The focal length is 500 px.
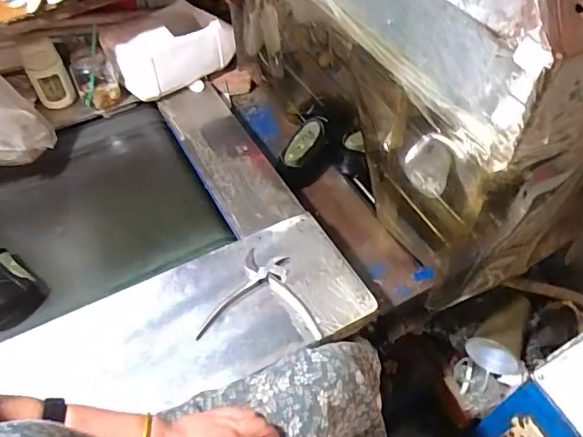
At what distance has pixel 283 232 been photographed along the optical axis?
85.4 cm

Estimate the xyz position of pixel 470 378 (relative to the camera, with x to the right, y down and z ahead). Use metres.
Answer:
(0.399, 0.356, 1.102)

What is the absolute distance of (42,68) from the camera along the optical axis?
102.5cm

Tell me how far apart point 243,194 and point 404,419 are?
2.404 feet

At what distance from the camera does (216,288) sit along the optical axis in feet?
2.54

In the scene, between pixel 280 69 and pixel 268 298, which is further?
pixel 280 69

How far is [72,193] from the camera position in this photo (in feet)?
3.20

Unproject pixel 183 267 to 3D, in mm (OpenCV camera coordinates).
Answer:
(-175, 79, 803)

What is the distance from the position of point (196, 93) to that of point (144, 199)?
313mm

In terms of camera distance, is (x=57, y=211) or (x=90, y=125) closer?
(x=57, y=211)

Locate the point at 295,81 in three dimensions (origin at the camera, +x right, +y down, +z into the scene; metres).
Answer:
(0.010, -0.319, 1.158)

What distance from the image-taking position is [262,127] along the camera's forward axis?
1.17m

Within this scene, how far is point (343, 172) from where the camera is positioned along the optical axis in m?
1.04

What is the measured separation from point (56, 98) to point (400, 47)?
79.3 centimetres

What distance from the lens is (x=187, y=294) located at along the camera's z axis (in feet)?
2.51

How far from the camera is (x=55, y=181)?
990 mm

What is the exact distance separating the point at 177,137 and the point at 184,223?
215mm

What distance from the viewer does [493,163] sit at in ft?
2.04

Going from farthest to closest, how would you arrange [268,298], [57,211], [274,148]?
[274,148], [57,211], [268,298]

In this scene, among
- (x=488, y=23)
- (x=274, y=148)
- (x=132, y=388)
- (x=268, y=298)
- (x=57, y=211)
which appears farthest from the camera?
(x=274, y=148)

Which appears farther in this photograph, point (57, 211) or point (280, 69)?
point (280, 69)

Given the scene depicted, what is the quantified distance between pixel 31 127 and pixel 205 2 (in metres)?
0.52

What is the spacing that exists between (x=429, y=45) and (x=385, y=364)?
2.406 ft
